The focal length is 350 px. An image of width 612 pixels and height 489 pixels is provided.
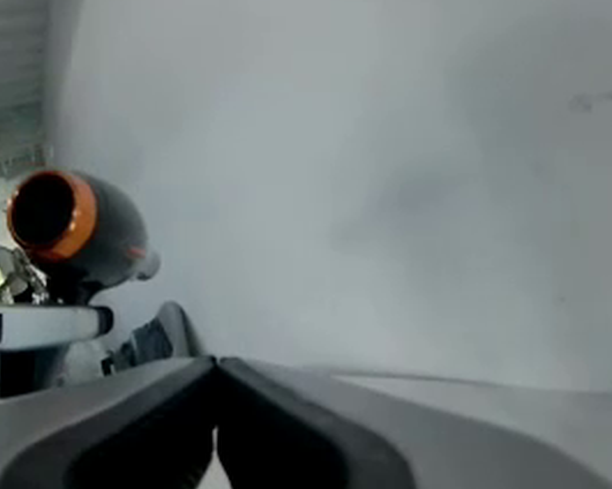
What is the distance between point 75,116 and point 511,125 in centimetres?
197.4

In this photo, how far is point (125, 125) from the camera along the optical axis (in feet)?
3.39

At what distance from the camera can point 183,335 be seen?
119.7 centimetres

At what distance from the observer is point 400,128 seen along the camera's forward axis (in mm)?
415

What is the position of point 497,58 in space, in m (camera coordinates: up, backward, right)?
(0.174, -0.310, 0.200)

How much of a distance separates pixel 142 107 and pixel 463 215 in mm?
897

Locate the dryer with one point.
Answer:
[68,222]

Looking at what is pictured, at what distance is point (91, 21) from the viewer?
38.38 inches

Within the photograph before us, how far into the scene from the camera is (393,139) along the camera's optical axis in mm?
426

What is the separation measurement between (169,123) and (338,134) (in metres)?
0.53

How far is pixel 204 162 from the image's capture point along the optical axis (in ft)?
2.47

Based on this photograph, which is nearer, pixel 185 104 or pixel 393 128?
pixel 393 128

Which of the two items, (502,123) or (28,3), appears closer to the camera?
(502,123)

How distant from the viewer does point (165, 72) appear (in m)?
0.74

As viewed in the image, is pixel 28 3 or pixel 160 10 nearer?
pixel 160 10

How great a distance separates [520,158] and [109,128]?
4.369 feet

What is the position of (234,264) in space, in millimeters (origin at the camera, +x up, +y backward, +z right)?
(-49, -818, -167)

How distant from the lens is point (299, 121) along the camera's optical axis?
518mm
